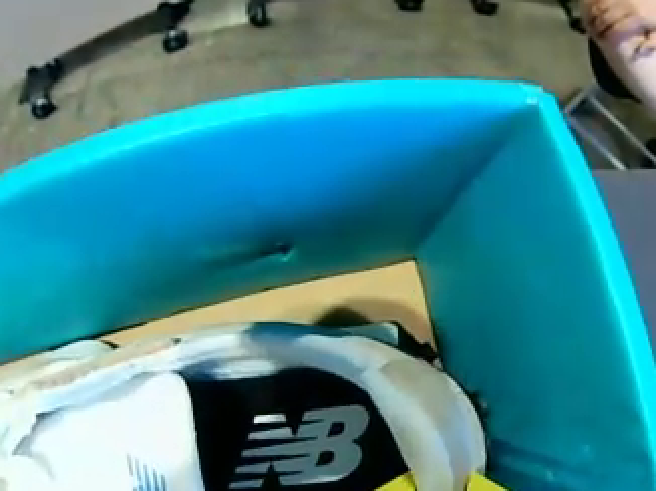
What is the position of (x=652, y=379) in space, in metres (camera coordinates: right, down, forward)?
(0.073, 0.029, 0.072)

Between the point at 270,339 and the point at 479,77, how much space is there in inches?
55.15

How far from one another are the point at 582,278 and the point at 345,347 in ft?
0.230

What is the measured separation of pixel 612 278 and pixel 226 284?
0.153 metres

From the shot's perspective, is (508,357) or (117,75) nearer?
(508,357)

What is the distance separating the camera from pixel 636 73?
0.508 metres

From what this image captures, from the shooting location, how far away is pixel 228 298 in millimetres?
206

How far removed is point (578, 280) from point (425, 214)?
7.8 centimetres

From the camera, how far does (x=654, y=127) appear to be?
1.301 metres

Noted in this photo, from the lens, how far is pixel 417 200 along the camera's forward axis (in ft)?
0.487

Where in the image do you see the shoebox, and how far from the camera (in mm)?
(544, 286), 106 mm

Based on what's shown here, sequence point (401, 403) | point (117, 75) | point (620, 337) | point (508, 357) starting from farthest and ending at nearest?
point (117, 75)
point (508, 357)
point (401, 403)
point (620, 337)

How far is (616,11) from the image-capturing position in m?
0.463

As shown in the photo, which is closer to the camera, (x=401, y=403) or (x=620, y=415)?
(x=620, y=415)

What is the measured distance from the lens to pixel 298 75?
1243 mm

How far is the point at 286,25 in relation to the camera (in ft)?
4.350

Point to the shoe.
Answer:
[153, 489]

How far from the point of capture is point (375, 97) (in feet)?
0.307

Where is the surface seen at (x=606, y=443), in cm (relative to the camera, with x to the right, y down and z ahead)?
(7.0, 5.0, 8.2)
